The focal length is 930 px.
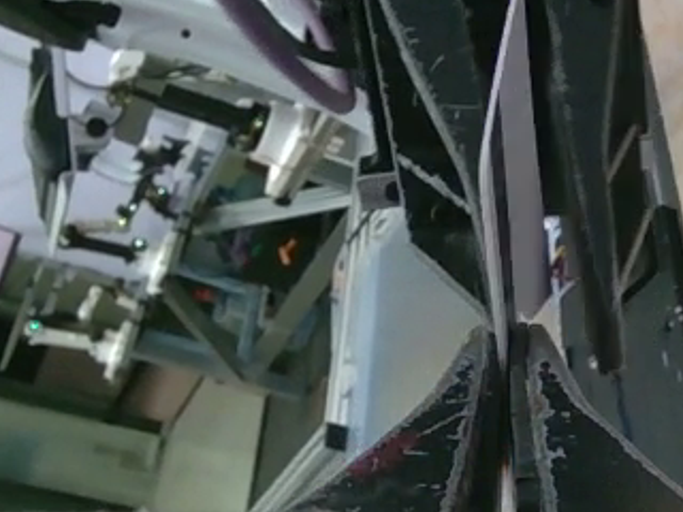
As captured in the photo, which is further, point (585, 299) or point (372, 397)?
point (372, 397)

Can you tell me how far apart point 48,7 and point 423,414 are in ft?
1.368

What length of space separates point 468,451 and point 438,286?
802 millimetres

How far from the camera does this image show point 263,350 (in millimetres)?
4377

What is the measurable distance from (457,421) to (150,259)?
3286 millimetres

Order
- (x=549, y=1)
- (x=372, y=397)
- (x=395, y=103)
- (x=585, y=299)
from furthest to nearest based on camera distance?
(x=372, y=397), (x=395, y=103), (x=549, y=1), (x=585, y=299)

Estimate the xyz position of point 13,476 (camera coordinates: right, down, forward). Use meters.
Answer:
(-1.734, 1.197, 5.544)

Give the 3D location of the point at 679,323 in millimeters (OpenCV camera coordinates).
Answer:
(195, 40, 510)

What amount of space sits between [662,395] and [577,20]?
367 millimetres

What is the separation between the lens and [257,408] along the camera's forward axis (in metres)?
4.924

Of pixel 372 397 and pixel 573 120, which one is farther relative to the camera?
pixel 372 397

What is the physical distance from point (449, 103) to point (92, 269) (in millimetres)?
3660

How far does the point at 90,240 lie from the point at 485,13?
10.600 ft

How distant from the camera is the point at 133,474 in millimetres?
5693

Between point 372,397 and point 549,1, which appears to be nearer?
point 549,1

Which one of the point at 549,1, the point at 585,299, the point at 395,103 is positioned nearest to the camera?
the point at 585,299

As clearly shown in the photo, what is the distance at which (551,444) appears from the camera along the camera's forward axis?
9.3 centimetres

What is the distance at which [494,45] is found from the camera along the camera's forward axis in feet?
0.640

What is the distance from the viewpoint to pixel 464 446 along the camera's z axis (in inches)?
3.69

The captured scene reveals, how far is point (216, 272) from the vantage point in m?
4.366

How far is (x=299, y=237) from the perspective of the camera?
3.948m

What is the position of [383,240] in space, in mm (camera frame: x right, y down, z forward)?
(54, -20, 1115)

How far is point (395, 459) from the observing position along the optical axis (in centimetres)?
9.2
